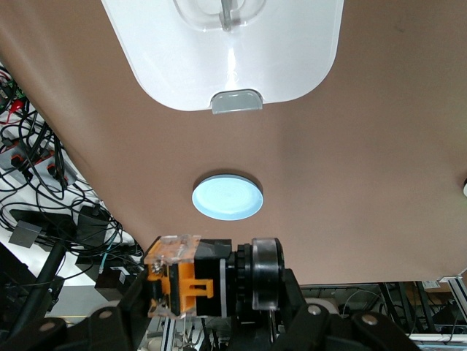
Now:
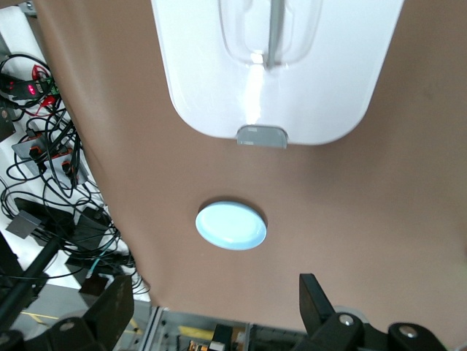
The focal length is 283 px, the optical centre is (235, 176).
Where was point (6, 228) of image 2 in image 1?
[9, 241]
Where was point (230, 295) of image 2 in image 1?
hidden
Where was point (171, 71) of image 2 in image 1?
[129, 50]
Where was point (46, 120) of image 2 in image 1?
[18, 126]
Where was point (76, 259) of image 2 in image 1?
[85, 258]
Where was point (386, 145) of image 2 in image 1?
[365, 89]
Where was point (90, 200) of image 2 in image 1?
[84, 199]
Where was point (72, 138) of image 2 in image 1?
[51, 140]
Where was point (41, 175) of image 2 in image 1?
[28, 183]
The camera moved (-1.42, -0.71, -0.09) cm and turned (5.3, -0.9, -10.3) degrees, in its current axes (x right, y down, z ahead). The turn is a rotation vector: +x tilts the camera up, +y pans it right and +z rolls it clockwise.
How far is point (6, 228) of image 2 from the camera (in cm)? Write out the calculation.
Same point in image 1: (9, 241)
Lens distortion: small
Without the rotation = (9, 241) rotated by (-5.3, 0.9, 10.3) degrees = (2, 226)
Parallax in x = 2 - 6 = -4 px, too small to triangulate
Estimated depth: about 88.7 cm
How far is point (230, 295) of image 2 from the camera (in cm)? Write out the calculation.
Same point in image 1: hidden, so can't triangulate
Estimated depth: about 103.1 cm
